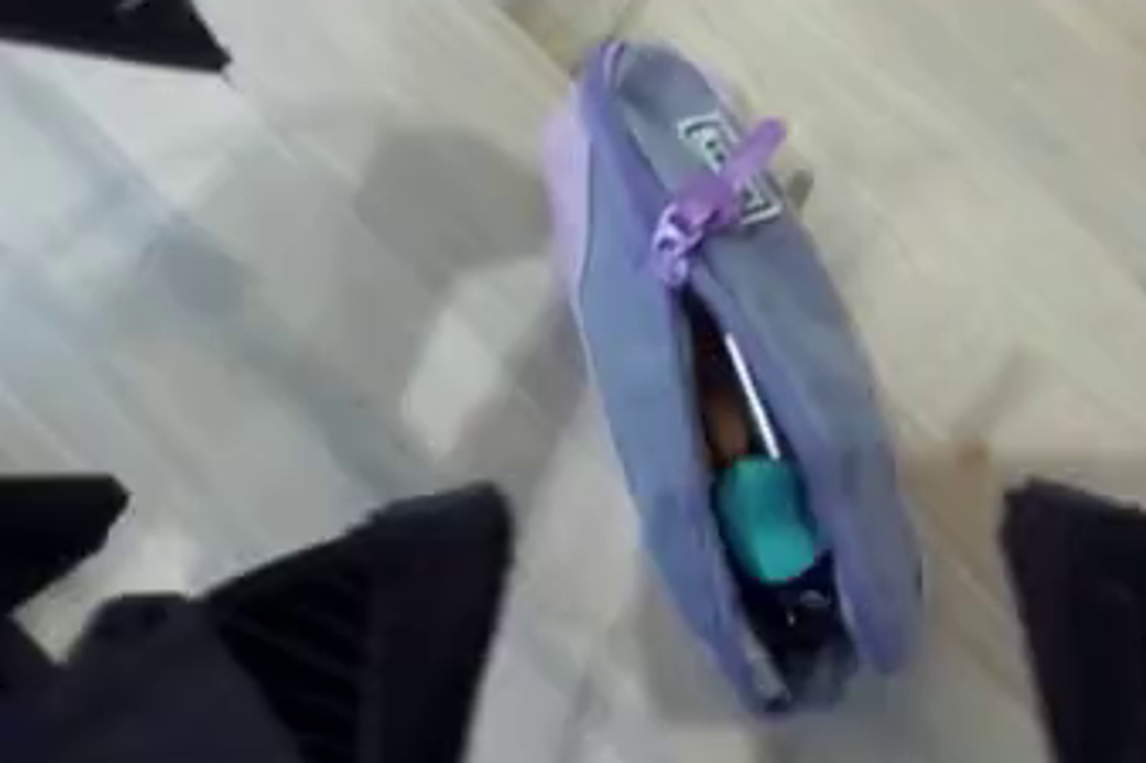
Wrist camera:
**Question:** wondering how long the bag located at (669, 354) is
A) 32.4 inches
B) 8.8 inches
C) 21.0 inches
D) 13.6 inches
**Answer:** B)

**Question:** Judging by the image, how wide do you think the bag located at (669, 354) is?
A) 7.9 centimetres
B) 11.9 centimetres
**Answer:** A)

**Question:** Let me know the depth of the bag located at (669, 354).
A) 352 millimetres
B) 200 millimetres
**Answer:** A)

